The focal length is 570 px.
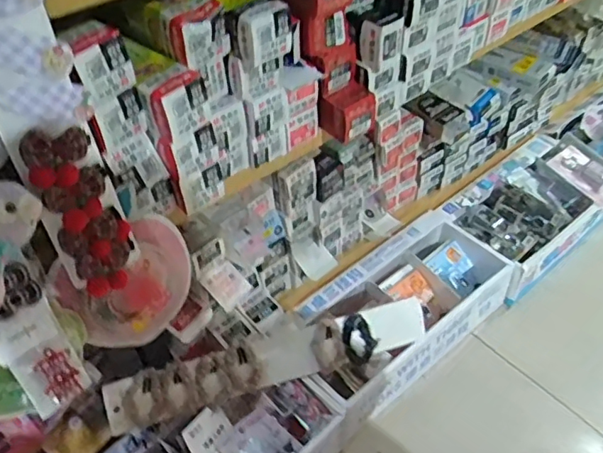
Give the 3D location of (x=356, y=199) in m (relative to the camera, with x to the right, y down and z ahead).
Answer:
(0.084, -0.042, 0.870)

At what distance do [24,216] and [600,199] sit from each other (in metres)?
0.97

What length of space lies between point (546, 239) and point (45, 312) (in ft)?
2.59

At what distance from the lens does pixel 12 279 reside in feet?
1.42

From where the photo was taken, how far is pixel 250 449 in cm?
69.3

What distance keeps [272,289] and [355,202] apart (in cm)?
18.3

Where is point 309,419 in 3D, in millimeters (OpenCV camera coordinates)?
(11, 259, 762)

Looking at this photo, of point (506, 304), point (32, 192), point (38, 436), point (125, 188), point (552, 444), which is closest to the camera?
point (32, 192)

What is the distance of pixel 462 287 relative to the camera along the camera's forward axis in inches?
36.58

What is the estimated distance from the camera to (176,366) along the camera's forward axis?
71.4 centimetres

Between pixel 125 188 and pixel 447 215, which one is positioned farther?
pixel 447 215

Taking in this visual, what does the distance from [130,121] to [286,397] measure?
439 millimetres

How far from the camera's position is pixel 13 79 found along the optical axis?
0.38 meters

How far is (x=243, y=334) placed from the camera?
2.492ft

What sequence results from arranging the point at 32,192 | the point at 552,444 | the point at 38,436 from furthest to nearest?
the point at 552,444
the point at 38,436
the point at 32,192

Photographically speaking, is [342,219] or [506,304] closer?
[342,219]

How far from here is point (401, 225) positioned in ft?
3.05

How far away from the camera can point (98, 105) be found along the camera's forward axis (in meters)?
0.47

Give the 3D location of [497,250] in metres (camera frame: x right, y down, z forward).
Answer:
(0.323, 0.039, 0.934)

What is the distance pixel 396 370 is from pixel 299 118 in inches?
15.59

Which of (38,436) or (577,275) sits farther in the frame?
(577,275)

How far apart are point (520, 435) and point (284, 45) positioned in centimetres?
72.4

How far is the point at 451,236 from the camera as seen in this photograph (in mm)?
966
